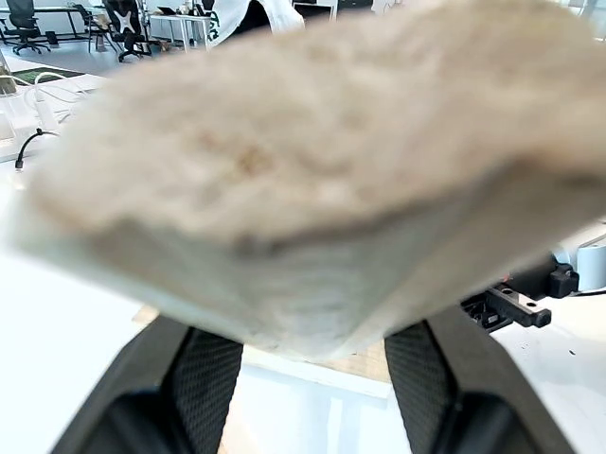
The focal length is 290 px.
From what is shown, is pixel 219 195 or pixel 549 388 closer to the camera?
pixel 219 195

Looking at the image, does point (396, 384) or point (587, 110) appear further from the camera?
point (396, 384)

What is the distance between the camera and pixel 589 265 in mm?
232

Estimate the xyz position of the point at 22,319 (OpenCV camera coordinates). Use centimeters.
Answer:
(-28.8, 7.2, 28.5)

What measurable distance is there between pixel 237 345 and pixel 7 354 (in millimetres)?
316

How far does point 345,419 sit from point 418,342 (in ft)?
0.684

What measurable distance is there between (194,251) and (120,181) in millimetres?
16

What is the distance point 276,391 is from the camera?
0.816 ft

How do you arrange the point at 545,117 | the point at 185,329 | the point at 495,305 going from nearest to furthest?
the point at 545,117, the point at 185,329, the point at 495,305

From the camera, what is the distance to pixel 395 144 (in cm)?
4.2

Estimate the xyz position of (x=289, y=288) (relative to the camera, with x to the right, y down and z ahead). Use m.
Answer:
(-0.004, 0.007, 0.051)

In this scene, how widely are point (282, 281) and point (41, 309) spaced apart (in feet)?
1.216

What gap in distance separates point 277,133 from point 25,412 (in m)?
0.316

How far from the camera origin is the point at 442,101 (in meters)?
0.043

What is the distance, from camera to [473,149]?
0.039 metres

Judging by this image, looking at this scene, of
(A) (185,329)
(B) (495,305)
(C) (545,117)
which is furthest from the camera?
(B) (495,305)

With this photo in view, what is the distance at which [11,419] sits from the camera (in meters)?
0.215

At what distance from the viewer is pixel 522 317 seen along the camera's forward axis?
0.197 meters

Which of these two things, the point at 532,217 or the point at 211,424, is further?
the point at 211,424

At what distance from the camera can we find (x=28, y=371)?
245mm

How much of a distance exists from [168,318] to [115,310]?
0.960 ft

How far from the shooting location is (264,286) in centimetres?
5.0

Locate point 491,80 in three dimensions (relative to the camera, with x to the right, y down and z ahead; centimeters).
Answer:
(2.7, -2.5, 4.3)
